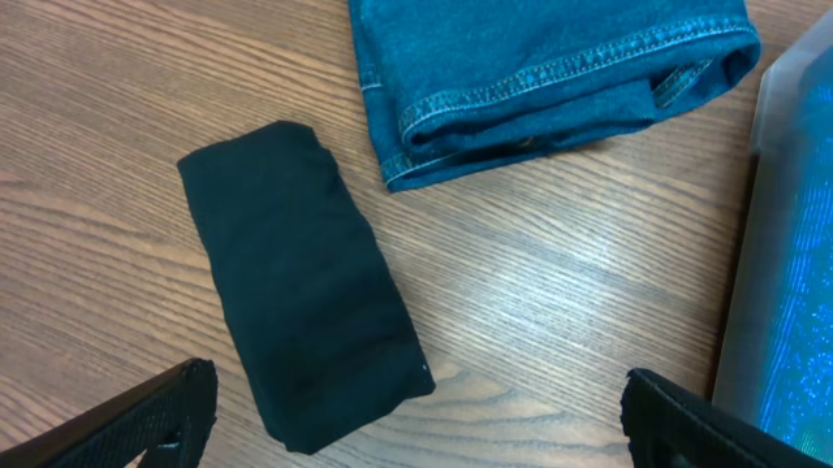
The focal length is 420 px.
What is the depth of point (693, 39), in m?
0.213
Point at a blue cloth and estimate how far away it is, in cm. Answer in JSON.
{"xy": [508, 79], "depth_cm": 21.8}
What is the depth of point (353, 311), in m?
0.240
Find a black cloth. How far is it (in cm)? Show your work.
Position in the image: (314, 307)
Edges: (248, 134), (358, 426)
Size in the image = sqrt((358 - 248)^2 + (426 - 134)^2) = 312 px
Physical size ≈ 18.5 cm
Distance = focal length * physical size / size in the image = 420 * 18.5 / 312 = 24.9 cm
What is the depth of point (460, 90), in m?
0.218
